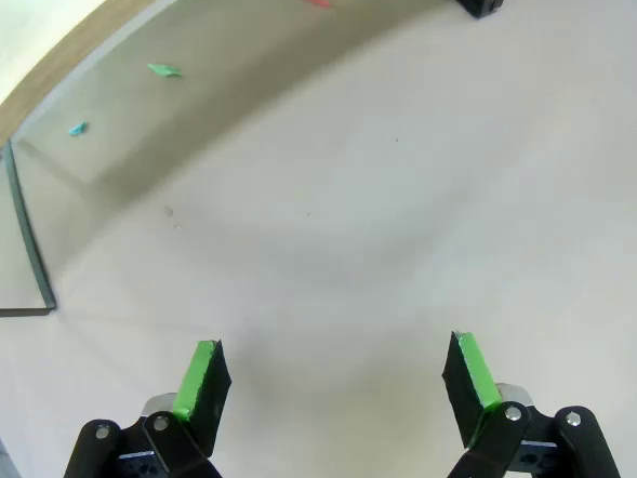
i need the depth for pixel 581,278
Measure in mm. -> 214 mm
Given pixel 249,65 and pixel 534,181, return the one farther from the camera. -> pixel 249,65
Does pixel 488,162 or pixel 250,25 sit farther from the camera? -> pixel 250,25
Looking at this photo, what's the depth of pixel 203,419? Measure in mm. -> 109 mm
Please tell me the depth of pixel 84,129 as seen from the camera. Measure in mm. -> 280 mm
